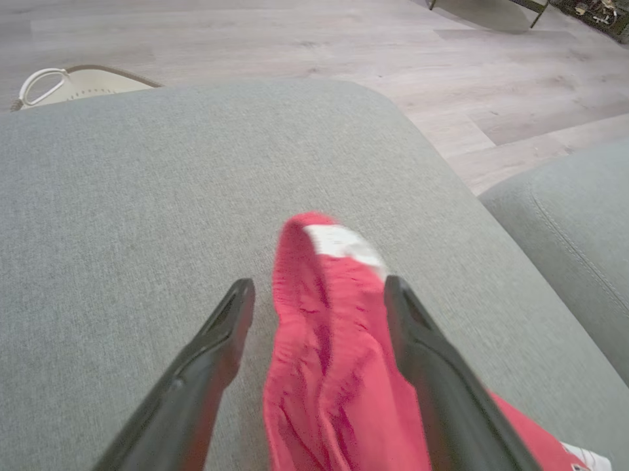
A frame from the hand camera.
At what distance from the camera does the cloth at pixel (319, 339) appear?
Approx. 174 mm
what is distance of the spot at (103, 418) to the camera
Approx. 176 mm
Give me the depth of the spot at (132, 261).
Approx. 233 mm
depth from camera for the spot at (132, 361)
Approx. 195 mm
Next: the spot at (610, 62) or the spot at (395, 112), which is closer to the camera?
The spot at (395, 112)
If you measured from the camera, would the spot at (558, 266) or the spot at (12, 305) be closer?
The spot at (12, 305)
